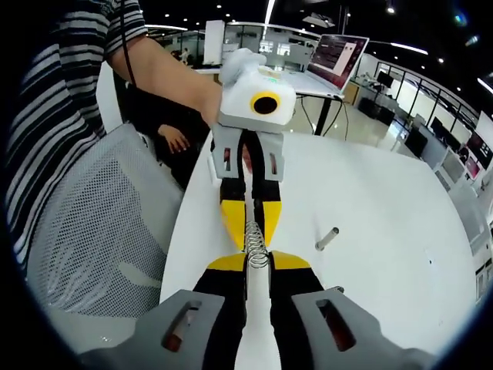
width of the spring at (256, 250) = 0.016 meters
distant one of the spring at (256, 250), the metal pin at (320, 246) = the metal pin
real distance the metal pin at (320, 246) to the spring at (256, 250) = 0.157 meters
